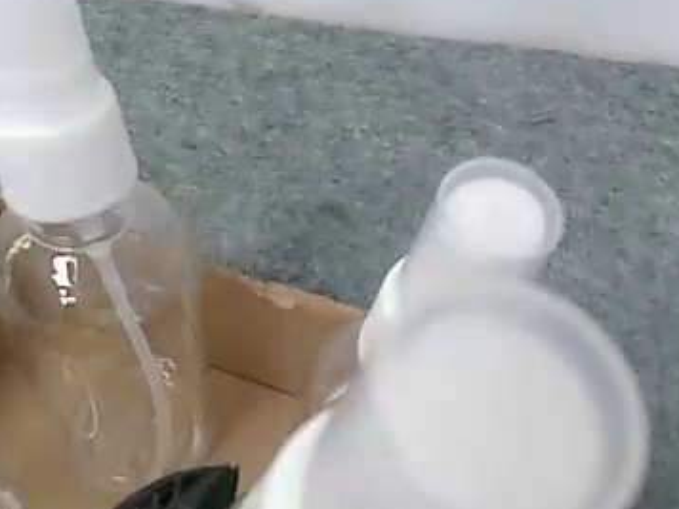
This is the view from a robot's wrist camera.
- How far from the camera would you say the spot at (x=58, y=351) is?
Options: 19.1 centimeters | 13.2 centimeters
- 19.1 centimeters
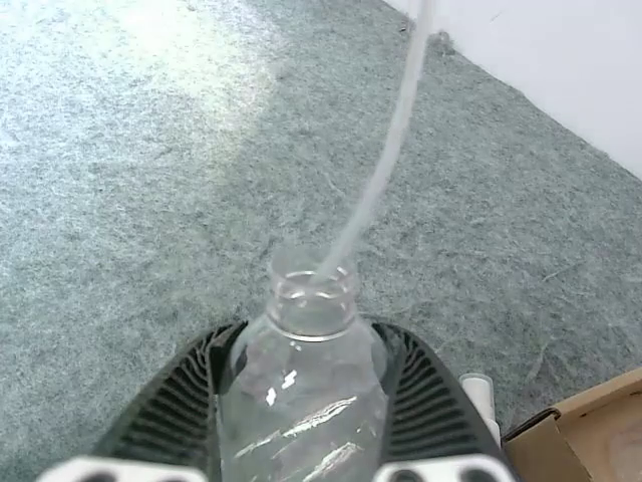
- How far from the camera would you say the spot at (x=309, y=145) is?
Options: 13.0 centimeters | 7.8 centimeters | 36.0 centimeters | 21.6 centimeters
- 36.0 centimeters
